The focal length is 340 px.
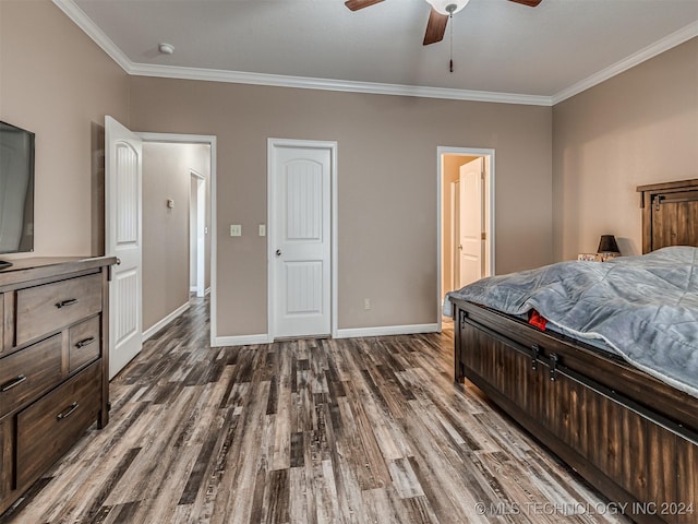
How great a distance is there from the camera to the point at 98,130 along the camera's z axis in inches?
110

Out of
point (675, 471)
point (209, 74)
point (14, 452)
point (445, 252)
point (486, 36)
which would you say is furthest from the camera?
point (445, 252)

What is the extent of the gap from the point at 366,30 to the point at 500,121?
2122mm

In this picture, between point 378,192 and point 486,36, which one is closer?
point 486,36

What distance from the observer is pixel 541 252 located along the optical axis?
13.8 feet

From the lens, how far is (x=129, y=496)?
1.46 meters

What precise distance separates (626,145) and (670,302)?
271cm

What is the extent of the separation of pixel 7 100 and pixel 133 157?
122cm

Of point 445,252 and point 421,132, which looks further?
point 445,252

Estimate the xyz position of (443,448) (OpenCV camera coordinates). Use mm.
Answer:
(491, 968, 1789)

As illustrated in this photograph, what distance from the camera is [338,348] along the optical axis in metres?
3.42

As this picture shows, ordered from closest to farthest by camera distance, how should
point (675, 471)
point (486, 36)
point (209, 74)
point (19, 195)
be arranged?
1. point (675, 471)
2. point (19, 195)
3. point (486, 36)
4. point (209, 74)

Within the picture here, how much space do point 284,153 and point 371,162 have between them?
3.10 ft

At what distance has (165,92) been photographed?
3.35 meters

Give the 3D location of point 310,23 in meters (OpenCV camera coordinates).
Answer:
(-0.30, -1.82, 2.62)

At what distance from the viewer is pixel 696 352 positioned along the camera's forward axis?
1035 millimetres

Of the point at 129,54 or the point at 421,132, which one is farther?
the point at 421,132

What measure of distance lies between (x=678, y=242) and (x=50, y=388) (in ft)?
14.0

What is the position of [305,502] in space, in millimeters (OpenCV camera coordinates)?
(-178, 996, 1423)

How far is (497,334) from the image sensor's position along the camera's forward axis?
81.4 inches

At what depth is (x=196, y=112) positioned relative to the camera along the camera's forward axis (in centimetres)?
340

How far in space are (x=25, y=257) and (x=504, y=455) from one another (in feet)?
9.35

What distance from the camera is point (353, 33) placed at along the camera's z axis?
9.02ft
